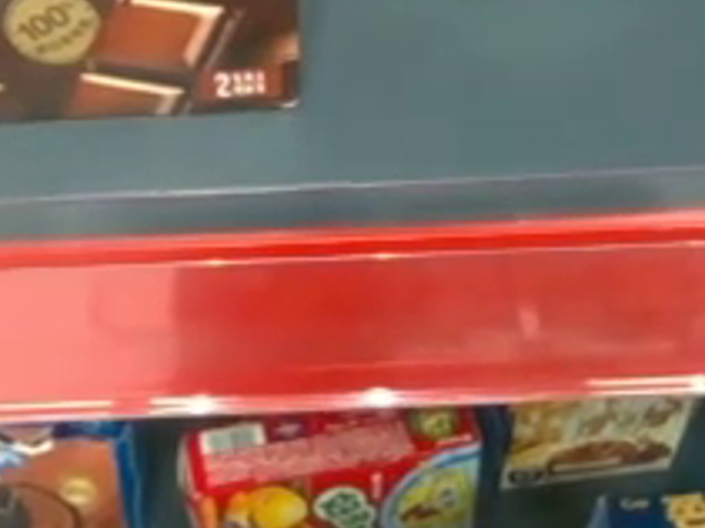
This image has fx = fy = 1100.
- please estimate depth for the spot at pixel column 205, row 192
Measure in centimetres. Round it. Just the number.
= 22
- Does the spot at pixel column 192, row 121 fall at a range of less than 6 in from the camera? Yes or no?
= no
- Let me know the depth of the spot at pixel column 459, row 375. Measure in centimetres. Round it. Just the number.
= 23
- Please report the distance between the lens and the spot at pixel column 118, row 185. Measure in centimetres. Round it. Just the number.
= 22
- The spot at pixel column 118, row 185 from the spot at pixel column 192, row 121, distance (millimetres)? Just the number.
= 24
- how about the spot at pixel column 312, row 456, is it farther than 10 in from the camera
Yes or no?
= yes
